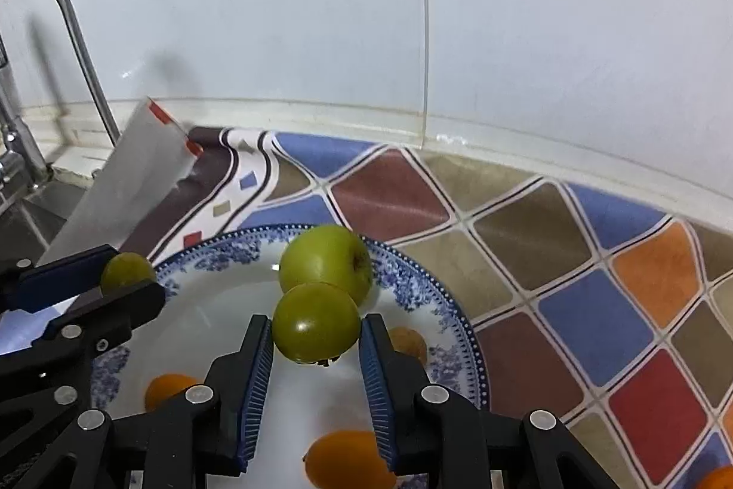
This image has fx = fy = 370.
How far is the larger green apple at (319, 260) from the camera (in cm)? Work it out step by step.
True span ≈ 4.7 cm
Edges: (281, 254), (372, 269)
Span in pixels = √((372 − 281)² + (269 − 254)²) = 92 px
Depth = focal length × true span / span in pixels = 370 × 4.7 / 92 = 18.9 cm
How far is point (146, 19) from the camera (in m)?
0.279
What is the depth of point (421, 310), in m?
0.188
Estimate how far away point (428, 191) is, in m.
0.244
